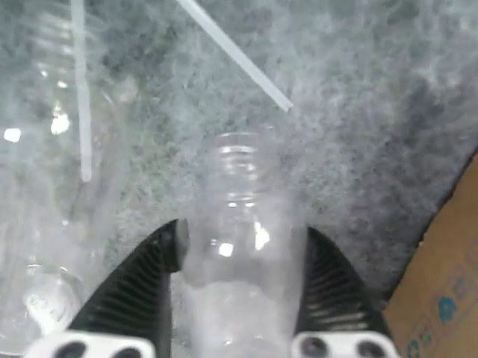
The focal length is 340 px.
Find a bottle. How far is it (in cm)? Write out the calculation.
Location: (261, 235)
Opposite edges: (188, 242), (303, 250)
Size in pixels = sqrt((303 - 188)**2 + (250 - 242)**2) = 115 px
Physical size ~ 4.0 cm
Depth = focal length * physical size / size in pixels = 340 * 4.0 / 115 = 11.8 cm
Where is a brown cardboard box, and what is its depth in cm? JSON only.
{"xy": [432, 309], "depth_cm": 11.6}
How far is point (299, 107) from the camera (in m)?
0.111
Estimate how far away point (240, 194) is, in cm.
11.4
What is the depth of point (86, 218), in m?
0.135
